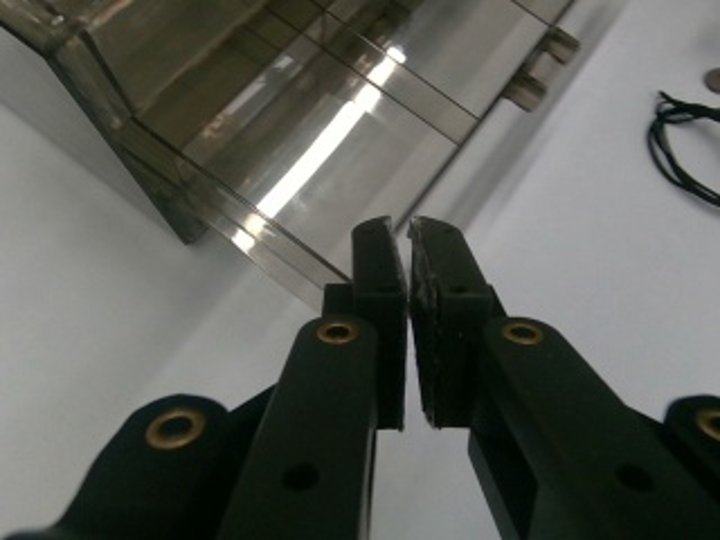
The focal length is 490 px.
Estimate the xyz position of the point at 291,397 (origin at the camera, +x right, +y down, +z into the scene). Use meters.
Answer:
(-0.009, 0.017, 0.064)

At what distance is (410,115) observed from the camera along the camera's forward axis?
0.716 feet

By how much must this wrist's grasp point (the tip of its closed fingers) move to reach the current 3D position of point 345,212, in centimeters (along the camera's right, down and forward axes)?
(-1.3, -1.9, 9.3)

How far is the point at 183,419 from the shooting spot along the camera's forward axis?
0.06 m

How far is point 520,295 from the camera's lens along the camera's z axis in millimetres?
195

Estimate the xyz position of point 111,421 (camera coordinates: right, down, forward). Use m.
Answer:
(-0.086, 0.053, 0.170)

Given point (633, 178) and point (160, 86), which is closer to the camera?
point (160, 86)

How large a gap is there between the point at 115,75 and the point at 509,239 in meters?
0.15

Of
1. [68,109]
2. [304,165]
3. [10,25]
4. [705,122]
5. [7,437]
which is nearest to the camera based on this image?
[10,25]

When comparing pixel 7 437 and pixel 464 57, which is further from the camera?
pixel 464 57

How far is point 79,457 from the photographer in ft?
0.54

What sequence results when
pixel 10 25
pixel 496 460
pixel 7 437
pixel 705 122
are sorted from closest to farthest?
pixel 496 460, pixel 10 25, pixel 7 437, pixel 705 122

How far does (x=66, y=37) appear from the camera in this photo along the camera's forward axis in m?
0.10

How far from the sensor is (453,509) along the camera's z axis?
16.9 cm

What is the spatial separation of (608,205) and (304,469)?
0.20m

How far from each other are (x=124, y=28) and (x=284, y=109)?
0.09 metres

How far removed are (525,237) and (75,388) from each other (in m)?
0.18

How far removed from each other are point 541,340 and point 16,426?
177 mm

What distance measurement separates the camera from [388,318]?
0.09 m

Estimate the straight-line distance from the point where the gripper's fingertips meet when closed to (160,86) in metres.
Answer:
0.08

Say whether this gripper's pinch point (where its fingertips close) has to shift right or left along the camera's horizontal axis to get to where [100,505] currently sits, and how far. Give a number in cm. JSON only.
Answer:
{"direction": "left", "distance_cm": 3.4}

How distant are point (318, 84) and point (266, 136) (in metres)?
0.03

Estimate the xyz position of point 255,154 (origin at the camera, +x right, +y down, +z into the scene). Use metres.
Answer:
(-0.042, -0.046, 0.197)

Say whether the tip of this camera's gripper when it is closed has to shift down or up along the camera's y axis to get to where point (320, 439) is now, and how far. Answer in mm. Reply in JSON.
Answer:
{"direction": "down", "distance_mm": 25}

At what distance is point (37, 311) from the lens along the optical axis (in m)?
0.18

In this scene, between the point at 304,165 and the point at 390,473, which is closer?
the point at 390,473

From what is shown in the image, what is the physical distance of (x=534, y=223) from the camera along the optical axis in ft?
0.68
